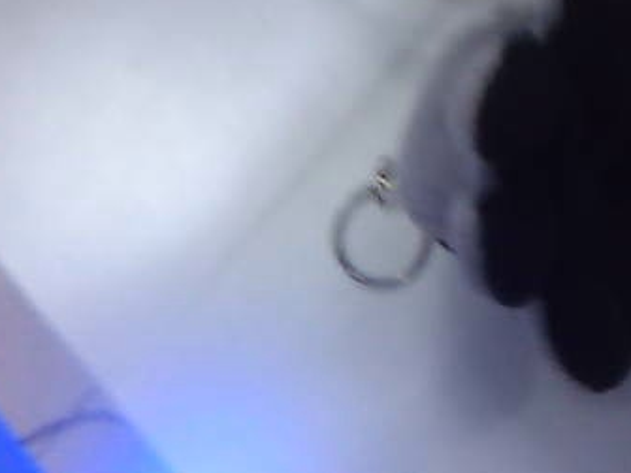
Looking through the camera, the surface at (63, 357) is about 9.8 inches away.
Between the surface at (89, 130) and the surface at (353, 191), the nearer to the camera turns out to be the surface at (353, 191).
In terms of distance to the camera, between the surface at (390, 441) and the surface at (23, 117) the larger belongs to the surface at (23, 117).
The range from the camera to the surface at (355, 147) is 8.5 inches.
